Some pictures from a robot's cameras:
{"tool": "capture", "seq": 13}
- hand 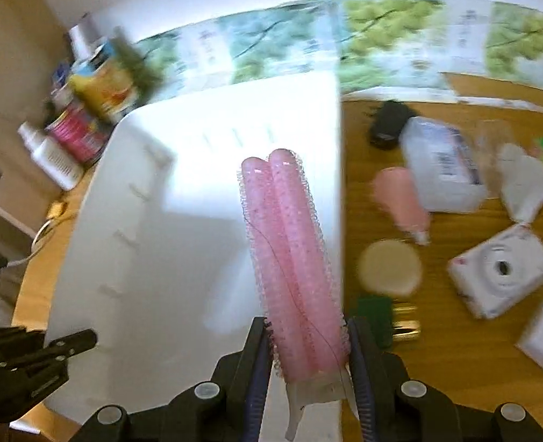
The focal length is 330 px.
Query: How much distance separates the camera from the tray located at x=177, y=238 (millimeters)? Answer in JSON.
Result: {"result_mm": 345}
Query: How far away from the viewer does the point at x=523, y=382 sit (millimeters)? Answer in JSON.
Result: {"result_mm": 184}
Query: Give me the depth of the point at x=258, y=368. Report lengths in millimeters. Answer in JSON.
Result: {"result_mm": 89}
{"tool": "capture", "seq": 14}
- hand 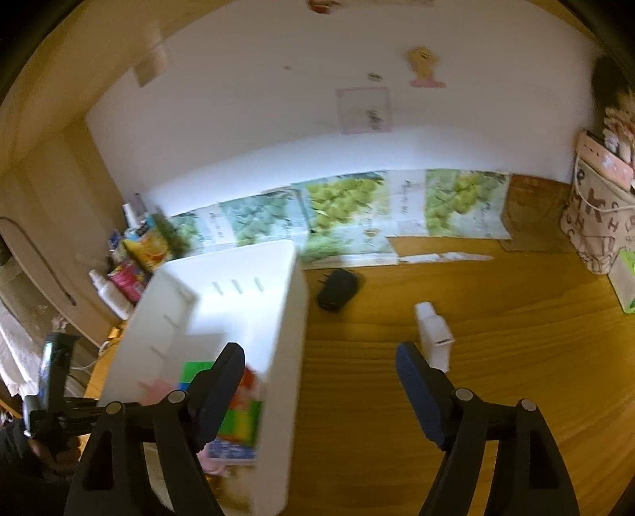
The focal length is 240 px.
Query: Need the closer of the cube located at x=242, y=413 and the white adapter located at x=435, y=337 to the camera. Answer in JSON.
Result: {"result": "cube"}
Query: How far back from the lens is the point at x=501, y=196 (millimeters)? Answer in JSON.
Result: {"result_mm": 330}
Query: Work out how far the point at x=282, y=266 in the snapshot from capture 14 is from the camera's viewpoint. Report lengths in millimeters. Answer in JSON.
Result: {"result_mm": 332}
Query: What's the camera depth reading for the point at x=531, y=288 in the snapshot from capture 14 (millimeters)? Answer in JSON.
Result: {"result_mm": 262}
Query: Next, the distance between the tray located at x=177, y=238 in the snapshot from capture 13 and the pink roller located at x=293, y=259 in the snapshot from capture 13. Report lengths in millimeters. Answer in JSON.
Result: {"result_mm": 256}
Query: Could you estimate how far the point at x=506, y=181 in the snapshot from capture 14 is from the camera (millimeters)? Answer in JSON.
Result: {"result_mm": 304}
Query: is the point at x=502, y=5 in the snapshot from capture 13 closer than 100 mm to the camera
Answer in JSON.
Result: {"result": false}
